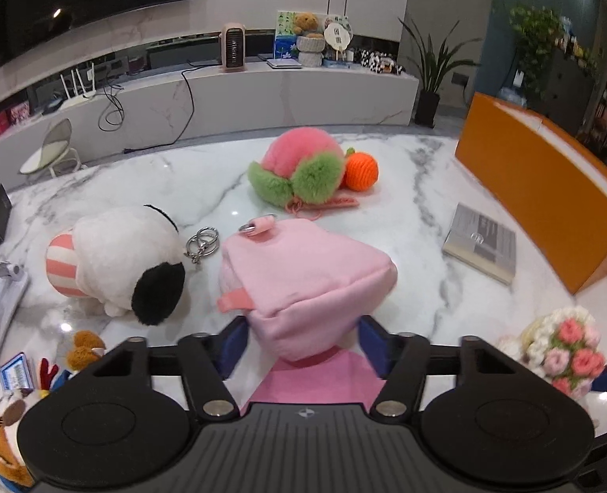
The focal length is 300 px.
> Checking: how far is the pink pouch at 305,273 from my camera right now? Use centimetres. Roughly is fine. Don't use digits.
Fifteen centimetres
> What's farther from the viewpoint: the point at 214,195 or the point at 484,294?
The point at 214,195
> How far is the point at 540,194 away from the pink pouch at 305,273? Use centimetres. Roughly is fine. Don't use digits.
Thirty-two centimetres
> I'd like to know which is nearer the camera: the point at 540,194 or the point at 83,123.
The point at 540,194
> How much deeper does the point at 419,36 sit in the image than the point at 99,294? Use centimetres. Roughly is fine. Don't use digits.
One hundred twenty-two centimetres
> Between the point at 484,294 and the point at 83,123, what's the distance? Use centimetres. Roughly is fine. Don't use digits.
One hundred fifty-four centimetres
